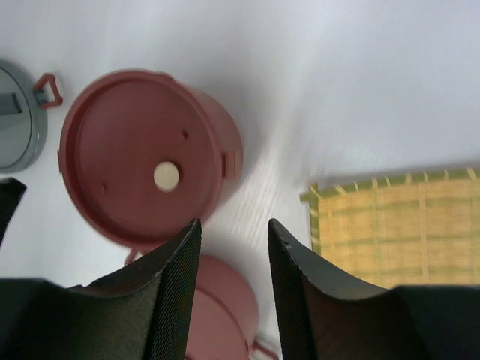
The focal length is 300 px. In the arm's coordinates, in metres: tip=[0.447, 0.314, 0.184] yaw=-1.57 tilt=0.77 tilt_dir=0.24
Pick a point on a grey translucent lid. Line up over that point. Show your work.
Grey translucent lid: at (24, 103)
Where the gripper would land: (270, 182)
Gap right in the picture: about -0.291 m
Gap up in the picture: about 0.086 m
Picture right, in the arm's axes = (cos(yaw), sin(yaw)) = (cos(-1.57), sin(-1.57)) = (0.001, -1.000)
Picture up, in the arm's axes = (-sin(yaw), cos(yaw)) = (1.000, 0.001)
Move = gap right * picture right + gap up * picture up = -0.291 * (0.001, -1.000) + 0.086 * (1.000, 0.001) = (0.086, 0.291) m
Target = tip + move = (0.447, 0.314) + (0.086, 0.291) = (0.533, 0.605) m
Length of the move = sqrt(0.086^2 + 0.291^2) = 0.303 m
Lined up before the move (within 0.02 m)? 0.303 >= 0.02, so no
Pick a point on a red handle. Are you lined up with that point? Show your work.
Red handle: at (49, 78)
Where the gripper would land: (270, 182)
Gap right in the picture: about -0.256 m
Gap up in the picture: about 0.114 m
Picture right, in the arm's axes = (cos(yaw), sin(yaw)) = (cos(-1.57), sin(-1.57)) = (0.001, -1.000)
Picture up, in the arm's axes = (-sin(yaw), cos(yaw)) = (1.000, 0.001)
Move = gap right * picture right + gap up * picture up = -0.256 * (0.001, -1.000) + 0.114 * (1.000, 0.001) = (0.114, 0.256) m
Target = tip + move = (0.447, 0.314) + (0.114, 0.256) = (0.561, 0.570) m
Length of the move = sqrt(0.114^2 + 0.256^2) = 0.280 m
Lined up (within 0.02 m)? 0.280 >= 0.02, so no
